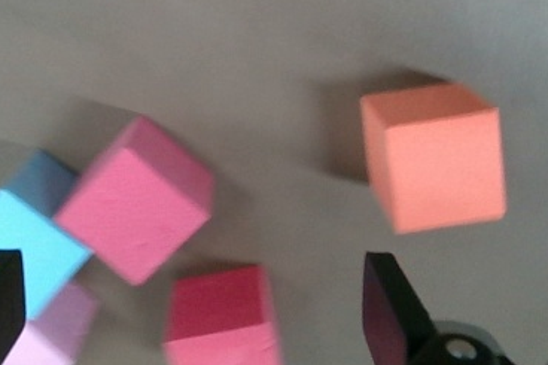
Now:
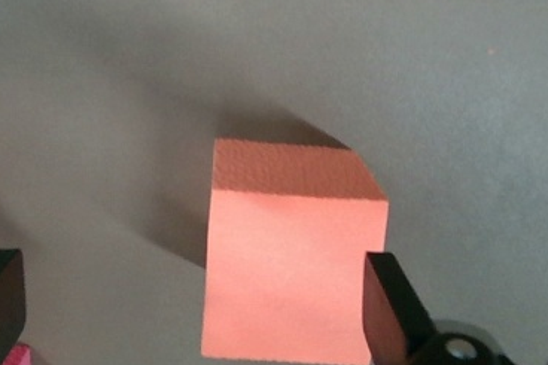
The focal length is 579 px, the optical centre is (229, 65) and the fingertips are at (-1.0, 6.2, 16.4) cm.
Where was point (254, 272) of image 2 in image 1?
[420, 173]
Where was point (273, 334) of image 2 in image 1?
[440, 209]
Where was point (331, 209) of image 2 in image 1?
[458, 123]
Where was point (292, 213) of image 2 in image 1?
[433, 132]
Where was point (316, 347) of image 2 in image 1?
[472, 211]
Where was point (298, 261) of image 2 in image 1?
[447, 160]
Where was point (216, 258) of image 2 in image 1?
[391, 171]
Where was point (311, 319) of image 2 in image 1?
[464, 194]
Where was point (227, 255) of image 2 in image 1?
[397, 167]
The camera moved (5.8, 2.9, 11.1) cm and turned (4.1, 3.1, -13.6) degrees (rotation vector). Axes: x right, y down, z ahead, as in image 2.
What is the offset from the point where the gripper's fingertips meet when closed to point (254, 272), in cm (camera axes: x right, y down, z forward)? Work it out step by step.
Same point in image 1: (420, 173)
Lens distortion: small
With the camera's turn undone = (420, 173) rotated by (-4.1, -3.1, 13.6) degrees = (354, 253)
Shift in x = 354 − 254 = 100 px
Pixels from centre = 354 − 229 = 125 px
Depth = (focal length × move right − pixels from centre × move ahead) / shift = (579 × 5.8 − 125 × 11.1) / 100 = (3358.2 − 1387.5) / 100 = 1970.7 / 100 = 19.7 cm
Right of the camera = (x − centre x) × depth / focal length = (254 − 229) × 19.7 / 579 = 0.9 cm
Down from the camera = (y − centre y) × depth / focal length = (272 − 65) × 19.7 / 579 = 7.0 cm
From the fingertips = (right, down, depth) − fingertips = (0.9, 7.0, 19.7) − (-1.0, 6.2, 16.4) = (1.9, 0.8, 3.3) cm
Would closing now pinch that exact spot? no
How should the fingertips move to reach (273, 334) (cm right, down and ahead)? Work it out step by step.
Same point in image 1: (440, 209)
Lens distortion: small
With the camera's turn undone = (440, 209) rotated by (-4.1, -3.1, 13.6) degrees = (365, 293)
Shift in x = 365 − 273 = 92 px
Pixels from centre = 365 − 229 = 136 px
Depth = (focal length × move right − pixels from centre × move ahead) / shift = (579 × 5.8 − 136 × 11.1) / 92 = (3358.2 − 1509.6) / 92 = 1848.6 / 92 = 20.1 cm
Right of the camera = (x − centre x) × depth / focal length = (273 − 229) × 20.1 / 579 = 1.5 cm
Down from the camera = (y − centre y) × depth / focal length = (334 − 65) × 20.1 / 579 = 9.3 cm
From the fingertips = (right, down, depth) − fingertips = (1.5, 9.3, 20.1) − (-1.0, 6.2, 16.4) = (2.5, 3.1, 3.7) cm
Would closing now pinch that exact spot? no
